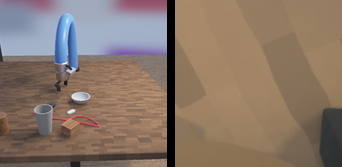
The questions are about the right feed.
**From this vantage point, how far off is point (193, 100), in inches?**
4.5

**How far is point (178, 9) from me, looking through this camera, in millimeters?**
102

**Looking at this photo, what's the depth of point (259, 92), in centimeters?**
11.3

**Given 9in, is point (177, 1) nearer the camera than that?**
yes

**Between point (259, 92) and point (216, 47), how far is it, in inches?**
0.9

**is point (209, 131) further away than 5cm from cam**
yes

